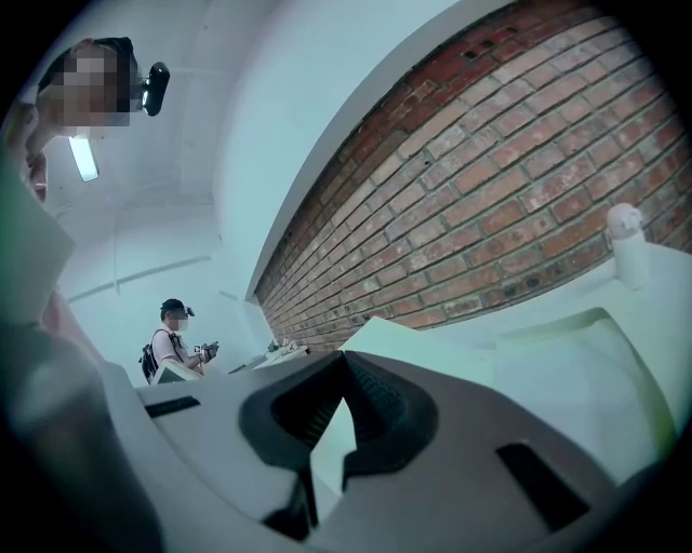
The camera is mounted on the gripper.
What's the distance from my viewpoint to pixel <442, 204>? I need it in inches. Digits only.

14.8

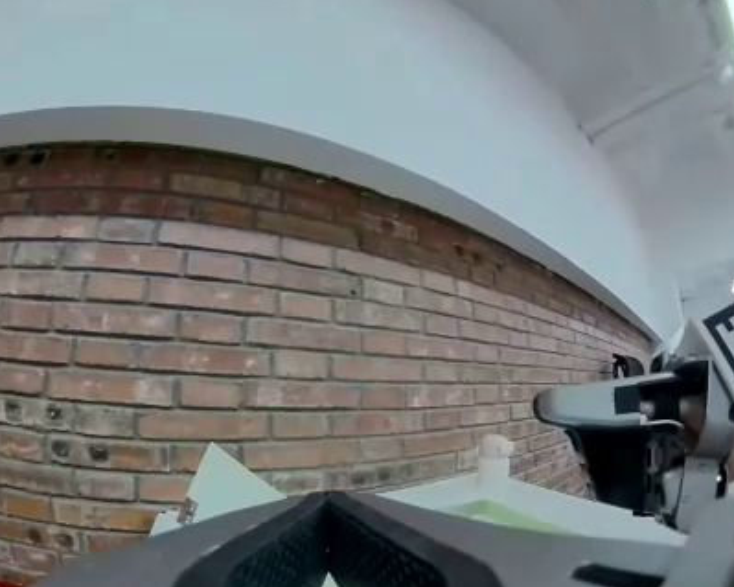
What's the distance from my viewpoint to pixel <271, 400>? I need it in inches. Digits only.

18.0

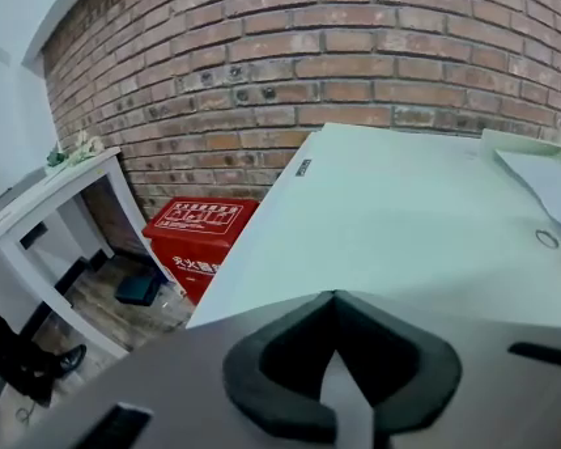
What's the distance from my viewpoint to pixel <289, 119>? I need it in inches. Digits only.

17.9

